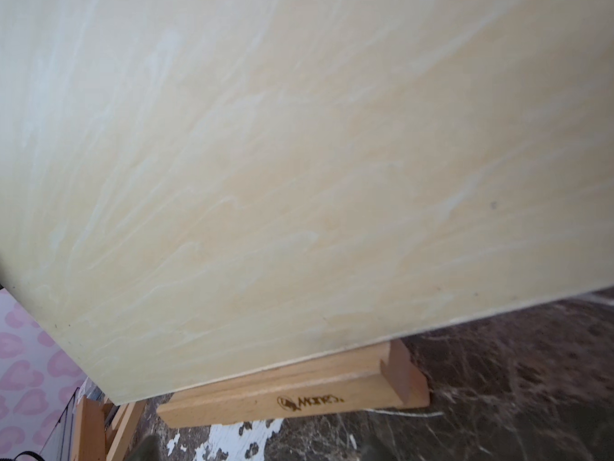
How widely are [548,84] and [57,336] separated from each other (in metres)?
0.372

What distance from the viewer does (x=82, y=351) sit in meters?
0.255

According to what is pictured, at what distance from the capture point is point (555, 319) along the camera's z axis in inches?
5.94

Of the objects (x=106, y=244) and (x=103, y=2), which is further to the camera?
(x=106, y=244)

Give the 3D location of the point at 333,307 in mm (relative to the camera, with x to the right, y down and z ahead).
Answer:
(10, 31, 134)

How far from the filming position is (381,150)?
0.099 meters

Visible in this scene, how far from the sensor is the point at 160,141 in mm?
120

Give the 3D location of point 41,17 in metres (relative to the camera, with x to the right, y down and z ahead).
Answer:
(-0.108, -0.081, 0.111)

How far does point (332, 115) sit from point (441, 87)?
0.029 meters

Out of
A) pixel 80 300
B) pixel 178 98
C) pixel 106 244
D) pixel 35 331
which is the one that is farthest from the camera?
pixel 35 331

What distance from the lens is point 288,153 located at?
0.352 feet

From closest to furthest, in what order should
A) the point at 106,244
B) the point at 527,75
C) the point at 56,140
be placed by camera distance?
the point at 527,75, the point at 56,140, the point at 106,244

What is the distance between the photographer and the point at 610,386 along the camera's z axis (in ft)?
0.426

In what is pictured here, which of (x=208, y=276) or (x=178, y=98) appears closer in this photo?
(x=178, y=98)

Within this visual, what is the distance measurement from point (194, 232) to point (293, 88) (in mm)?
76

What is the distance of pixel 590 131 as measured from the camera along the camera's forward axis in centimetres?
8.5

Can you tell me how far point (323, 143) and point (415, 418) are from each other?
13.8 cm

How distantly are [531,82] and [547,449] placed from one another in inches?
4.95

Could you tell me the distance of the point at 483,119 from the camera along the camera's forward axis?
0.089 m

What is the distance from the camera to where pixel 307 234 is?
0.393 feet

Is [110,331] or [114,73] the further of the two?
[110,331]

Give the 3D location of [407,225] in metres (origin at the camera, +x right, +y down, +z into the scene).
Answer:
(0.032, -0.001, 0.108)

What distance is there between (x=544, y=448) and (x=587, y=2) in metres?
0.137
